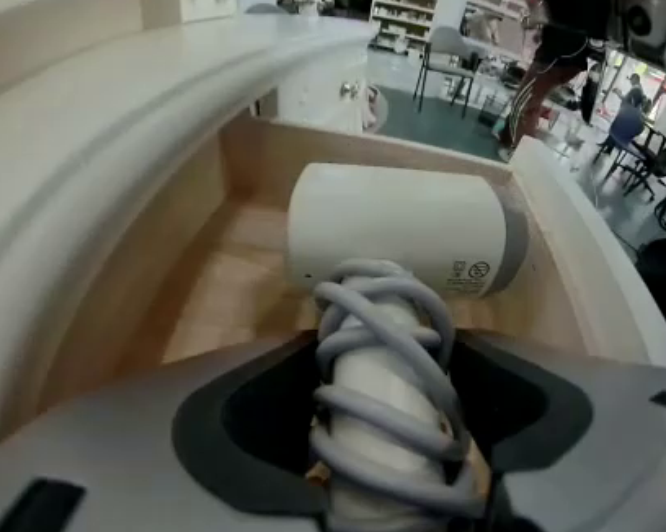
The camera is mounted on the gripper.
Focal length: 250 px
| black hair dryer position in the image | no black hair dryer in this image |
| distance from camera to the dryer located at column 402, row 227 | 8.9cm |
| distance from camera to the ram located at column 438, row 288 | not found |
